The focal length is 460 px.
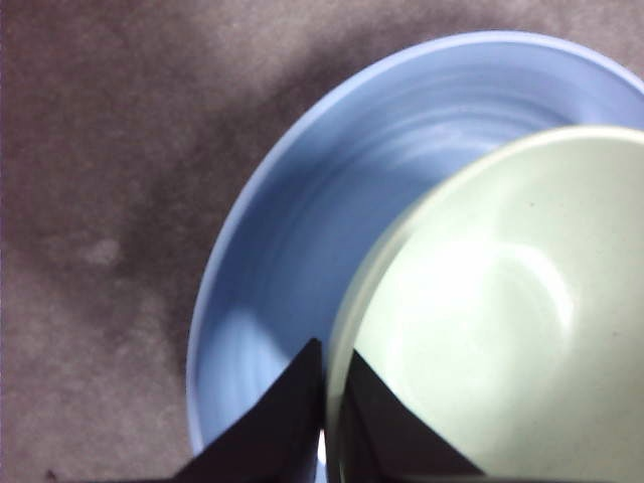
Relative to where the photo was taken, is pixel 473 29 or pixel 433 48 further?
pixel 473 29

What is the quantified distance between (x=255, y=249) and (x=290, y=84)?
54 millimetres

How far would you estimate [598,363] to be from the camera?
162mm

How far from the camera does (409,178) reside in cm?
16.0

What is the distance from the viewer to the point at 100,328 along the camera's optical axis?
5.49 inches

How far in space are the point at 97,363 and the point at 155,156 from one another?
6.6 centimetres

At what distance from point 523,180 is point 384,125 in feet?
0.16

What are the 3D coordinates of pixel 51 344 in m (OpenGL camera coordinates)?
(-0.083, -0.030, -0.136)

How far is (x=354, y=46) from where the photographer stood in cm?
15.1

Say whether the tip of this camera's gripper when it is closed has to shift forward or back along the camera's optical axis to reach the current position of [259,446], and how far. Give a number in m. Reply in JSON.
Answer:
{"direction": "back", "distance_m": 0.049}

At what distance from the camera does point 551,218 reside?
5.87 inches

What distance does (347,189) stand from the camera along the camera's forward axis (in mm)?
153

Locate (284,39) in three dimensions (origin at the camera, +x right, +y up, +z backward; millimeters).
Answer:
(-14, 64, -145)

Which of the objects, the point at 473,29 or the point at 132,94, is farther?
the point at 473,29

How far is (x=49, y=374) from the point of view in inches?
5.40

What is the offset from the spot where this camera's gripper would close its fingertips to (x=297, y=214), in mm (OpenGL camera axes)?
(-11, 38, -23)

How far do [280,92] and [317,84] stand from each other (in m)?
0.01

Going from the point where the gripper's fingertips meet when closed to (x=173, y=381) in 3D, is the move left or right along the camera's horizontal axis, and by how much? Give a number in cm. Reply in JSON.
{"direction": "left", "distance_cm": 5.1}

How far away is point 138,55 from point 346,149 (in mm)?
68

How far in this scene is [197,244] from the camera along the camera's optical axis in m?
0.14

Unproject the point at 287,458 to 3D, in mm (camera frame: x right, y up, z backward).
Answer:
(-7, -35, -73)

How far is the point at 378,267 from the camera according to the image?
0.10 m

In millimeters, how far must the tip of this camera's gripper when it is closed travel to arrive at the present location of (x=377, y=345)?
28

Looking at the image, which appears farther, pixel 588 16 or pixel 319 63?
pixel 588 16

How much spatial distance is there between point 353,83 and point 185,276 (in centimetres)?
8.1
